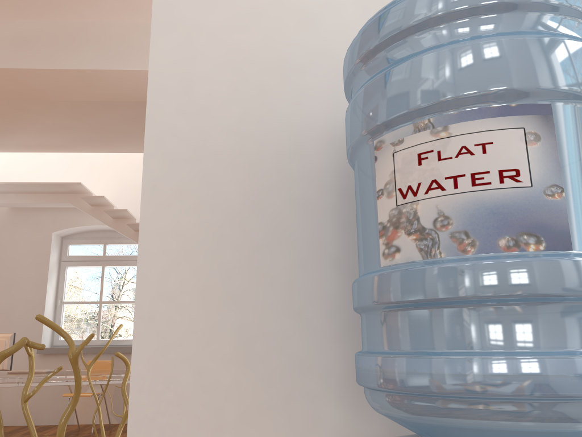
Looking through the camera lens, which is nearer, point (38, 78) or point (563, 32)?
point (563, 32)

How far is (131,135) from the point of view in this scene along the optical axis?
19.2ft

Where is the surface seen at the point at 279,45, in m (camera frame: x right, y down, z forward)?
(-0.02, -0.36, 1.05)

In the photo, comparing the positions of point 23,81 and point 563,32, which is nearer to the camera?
point 563,32

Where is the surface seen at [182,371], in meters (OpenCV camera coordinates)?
(-0.19, 0.27, 0.89)

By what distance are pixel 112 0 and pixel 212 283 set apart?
3.29 m

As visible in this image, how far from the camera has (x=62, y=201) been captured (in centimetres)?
677

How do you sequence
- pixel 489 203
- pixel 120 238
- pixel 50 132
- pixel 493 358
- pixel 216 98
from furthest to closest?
1. pixel 120 238
2. pixel 50 132
3. pixel 216 98
4. pixel 489 203
5. pixel 493 358

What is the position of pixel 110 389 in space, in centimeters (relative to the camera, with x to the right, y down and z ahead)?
(-246, 233, 687)

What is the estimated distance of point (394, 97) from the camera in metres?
0.62

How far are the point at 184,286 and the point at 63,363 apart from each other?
6925mm

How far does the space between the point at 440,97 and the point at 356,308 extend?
0.95 feet

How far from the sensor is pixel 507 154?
552mm

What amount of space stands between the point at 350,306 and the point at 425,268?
39 cm

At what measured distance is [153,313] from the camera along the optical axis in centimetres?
91

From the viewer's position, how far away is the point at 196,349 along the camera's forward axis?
2.95 ft

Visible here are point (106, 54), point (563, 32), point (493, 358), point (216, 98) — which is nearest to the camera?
point (493, 358)

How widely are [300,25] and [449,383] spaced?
0.81 m

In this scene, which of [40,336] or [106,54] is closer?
[106,54]

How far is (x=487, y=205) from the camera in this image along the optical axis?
546 millimetres

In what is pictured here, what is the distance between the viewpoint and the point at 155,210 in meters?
0.95

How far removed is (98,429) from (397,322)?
6.79m

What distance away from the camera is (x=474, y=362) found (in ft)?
1.67
